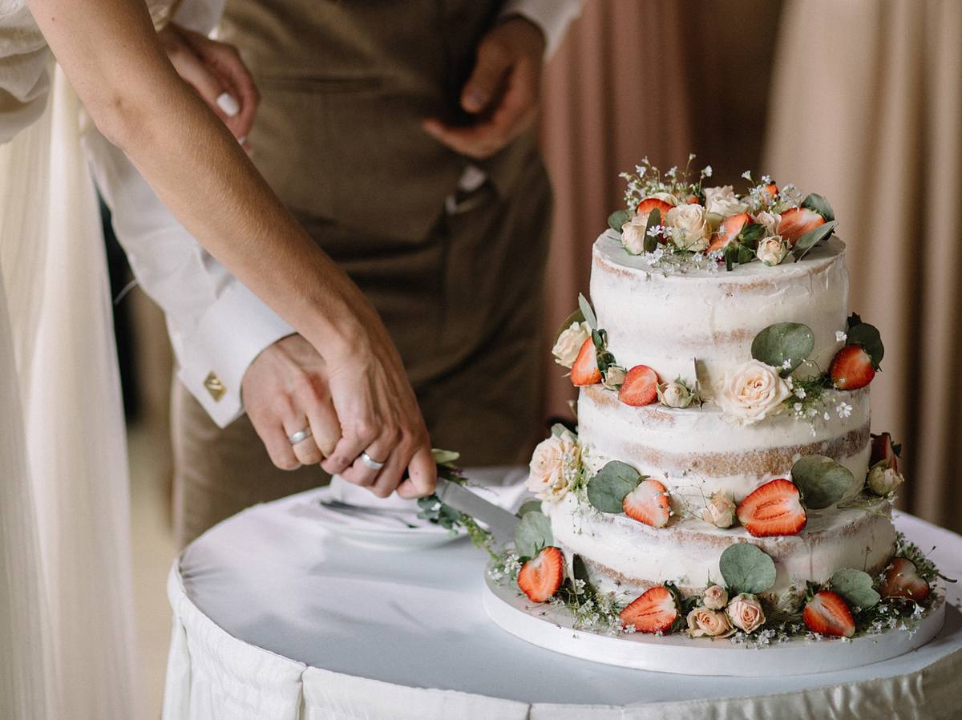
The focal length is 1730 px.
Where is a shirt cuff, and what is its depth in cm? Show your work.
Pixel: (227, 349)
Edges: (204, 409), (252, 293)
Apparent size = √((252 - 204)² + (409 - 293)²) = 126 px
Physical size ≈ 10.4 cm
Depth = focal length · physical size / apparent size = 1730 · 10.4 / 126 = 142.8 cm
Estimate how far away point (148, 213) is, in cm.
153.9
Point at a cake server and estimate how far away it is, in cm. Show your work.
Pixel: (478, 509)
Edges: (438, 483), (514, 531)
Apparent size = √((514 - 438)² + (531 - 483)²) = 90 px
Physical size ≈ 7.2 cm
Depth = focal length · physical size / apparent size = 1730 · 7.2 / 90 = 138.4 cm
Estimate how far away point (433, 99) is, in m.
1.838
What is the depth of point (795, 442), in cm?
118.9
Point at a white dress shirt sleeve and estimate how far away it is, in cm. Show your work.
Pixel: (184, 288)
Edges: (90, 129), (242, 409)
Apparent size = √((242 - 90)² + (409 - 129)²) = 319 px
Physical size ≈ 27.6 cm
Depth = focal length · physical size / apparent size = 1730 · 27.6 / 319 = 149.7 cm
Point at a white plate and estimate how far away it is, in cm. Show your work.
Pixel: (694, 651)
Edges: (491, 616), (929, 639)
Apparent size = √((929 - 491)² + (639 - 616)²) = 439 px
Physical size ≈ 29.8 cm
Depth = focal length · physical size / apparent size = 1730 · 29.8 / 439 = 117.4 cm
